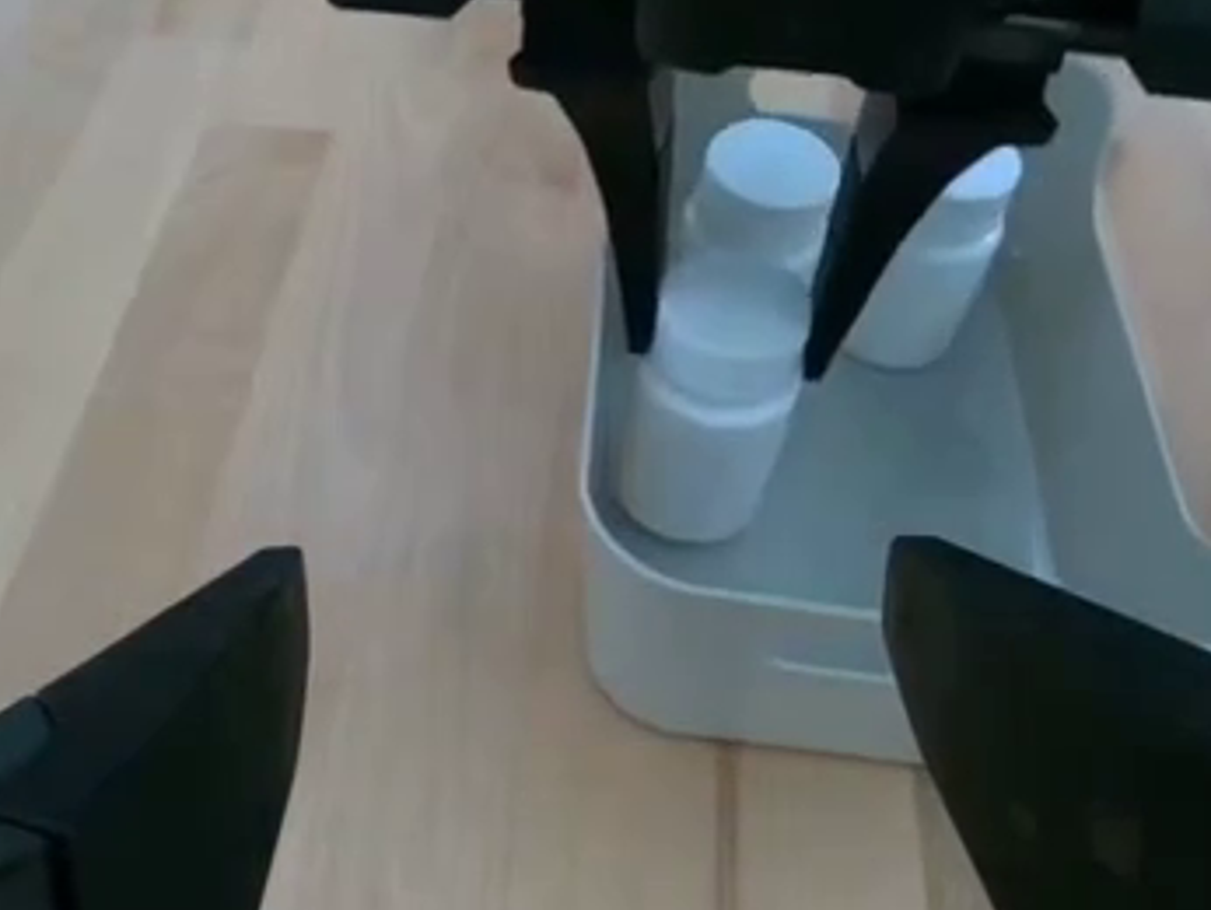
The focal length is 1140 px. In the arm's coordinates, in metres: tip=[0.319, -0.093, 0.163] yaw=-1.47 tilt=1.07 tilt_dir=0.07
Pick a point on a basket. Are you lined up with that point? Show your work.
Basket: at (1125, 495)
Spot straight below the gripper: below the image
Error right in the image ~ 0.152 m
Error up in the image ~ 0.101 m
Image right, in the arm's axes = (cos(yaw), sin(yaw)) = (cos(-1.47), sin(-1.47)) = (0.101, -0.995)
Image up, in the arm's axes = (-sin(yaw), cos(yaw)) = (0.995, 0.101)
Move = error right * image right + error up * image up = 0.152 * (0.101, -0.995) + 0.101 * (0.995, 0.101) = (0.116, -0.141) m
Goal = tip + move = (0.319, -0.093) + (0.116, -0.141) = (0.435, -0.234) m
Distance to move = sqrt(0.116**2 + (-0.141)**2) = 0.183 m
Lined up (within 0.02 m)? 0.183 >= 0.02, so no
